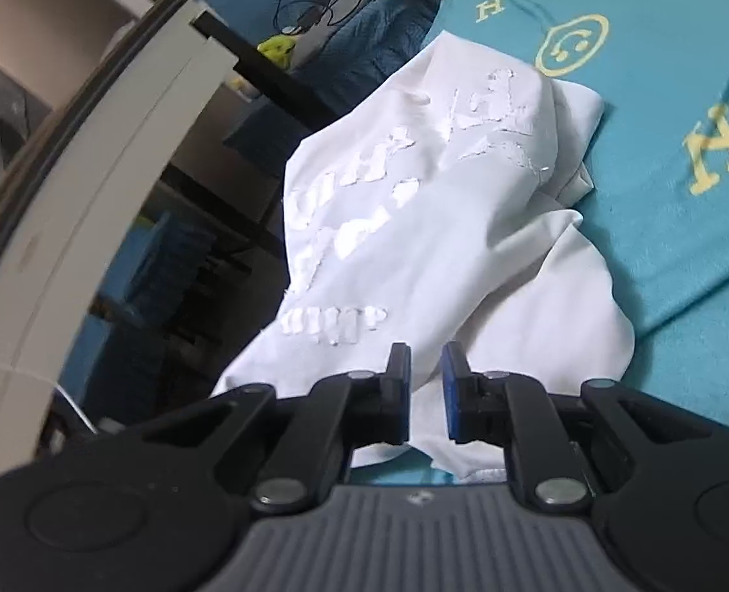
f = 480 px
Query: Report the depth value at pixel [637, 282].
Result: 20.7 centimetres
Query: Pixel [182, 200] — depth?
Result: 172.2 centimetres
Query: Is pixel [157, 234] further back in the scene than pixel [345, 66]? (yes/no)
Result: yes
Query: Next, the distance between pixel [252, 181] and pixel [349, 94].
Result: 88.7 centimetres
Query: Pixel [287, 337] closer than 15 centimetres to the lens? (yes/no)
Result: no
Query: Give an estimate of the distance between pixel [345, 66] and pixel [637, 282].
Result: 103.7 centimetres
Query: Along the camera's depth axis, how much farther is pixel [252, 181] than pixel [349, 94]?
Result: 77.5 centimetres
